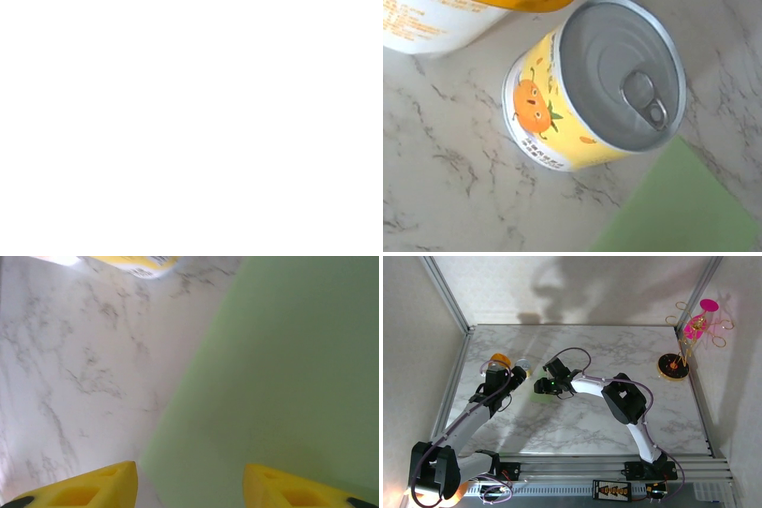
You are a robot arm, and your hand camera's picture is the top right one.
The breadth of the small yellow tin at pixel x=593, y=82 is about 66 mm.
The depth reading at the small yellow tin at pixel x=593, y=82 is 184 mm.
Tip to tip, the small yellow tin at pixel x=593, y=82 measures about 94 mm.
